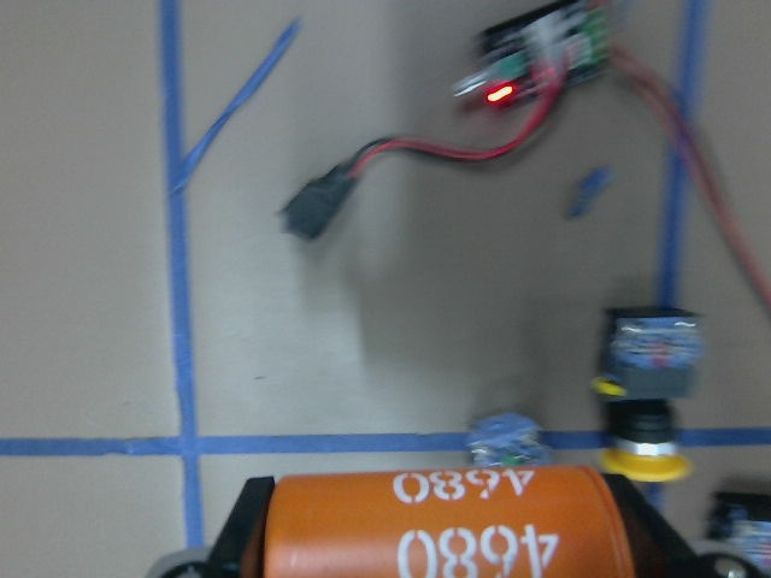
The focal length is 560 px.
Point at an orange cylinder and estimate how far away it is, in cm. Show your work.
Position in the image: (480, 523)
Endpoints: (268, 522), (622, 522)
Apparent span = 622 - 268 = 354 px
Real span ≈ 8.1 cm
Depth = focal length · real span / apparent span = 560 · 8.1 / 354 = 12.8 cm
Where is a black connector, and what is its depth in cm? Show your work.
Position in the image: (319, 199)
Endpoints: (290, 232), (349, 173)
Apparent span = √((349 - 290)² + (232 - 173)²) = 83 px
Real span ≈ 3.8 cm
Depth = focal length · real span / apparent span = 560 · 3.8 / 83 = 25.6 cm
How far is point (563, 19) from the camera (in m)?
0.24
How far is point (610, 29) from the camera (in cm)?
25.6
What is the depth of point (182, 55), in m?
0.26
